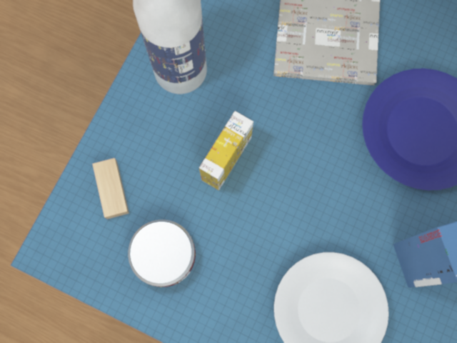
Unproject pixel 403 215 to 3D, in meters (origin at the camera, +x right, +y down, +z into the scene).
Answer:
(0.238, 0.060, 0.777)

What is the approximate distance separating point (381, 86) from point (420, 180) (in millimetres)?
141

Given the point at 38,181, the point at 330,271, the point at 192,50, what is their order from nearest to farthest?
the point at 192,50, the point at 330,271, the point at 38,181

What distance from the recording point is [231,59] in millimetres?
830

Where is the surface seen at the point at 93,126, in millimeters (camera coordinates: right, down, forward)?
(-189, -63, 807)

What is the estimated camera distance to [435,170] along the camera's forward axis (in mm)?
783

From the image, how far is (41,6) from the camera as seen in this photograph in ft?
5.285

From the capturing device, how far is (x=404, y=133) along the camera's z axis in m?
0.800

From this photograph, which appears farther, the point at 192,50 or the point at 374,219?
the point at 374,219

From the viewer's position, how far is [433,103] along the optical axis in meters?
0.810

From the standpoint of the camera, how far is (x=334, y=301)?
74.7cm

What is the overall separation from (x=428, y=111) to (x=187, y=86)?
340 mm

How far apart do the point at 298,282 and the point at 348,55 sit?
0.329m

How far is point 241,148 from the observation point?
76.7 cm

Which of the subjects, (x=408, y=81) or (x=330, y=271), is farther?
(x=408, y=81)

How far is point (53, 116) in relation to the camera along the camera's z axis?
1536 millimetres

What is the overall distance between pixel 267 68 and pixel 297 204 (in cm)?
20.2

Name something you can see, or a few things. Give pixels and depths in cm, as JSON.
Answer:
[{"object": "can", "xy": [161, 253], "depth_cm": 73.1}, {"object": "plate", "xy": [414, 128], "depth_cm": 80.2}]
